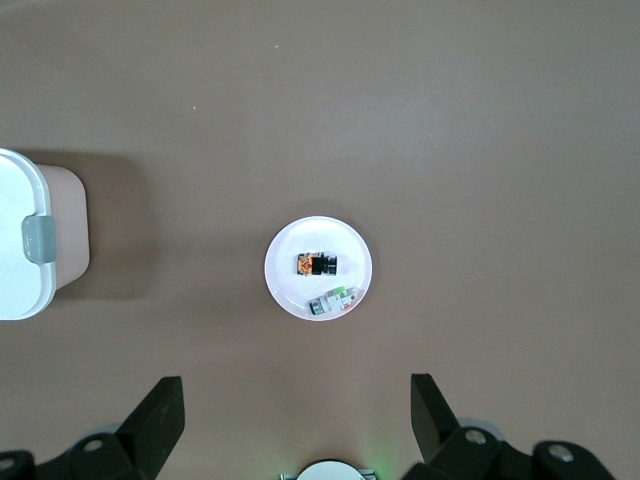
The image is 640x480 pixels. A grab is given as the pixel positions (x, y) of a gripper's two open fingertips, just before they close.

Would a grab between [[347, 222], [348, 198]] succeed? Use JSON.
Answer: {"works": false, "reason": "finger_hits_object"}

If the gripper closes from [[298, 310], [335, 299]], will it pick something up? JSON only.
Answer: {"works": false, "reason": "too_narrow"}

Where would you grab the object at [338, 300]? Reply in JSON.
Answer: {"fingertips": [[259, 264], [281, 265]]}

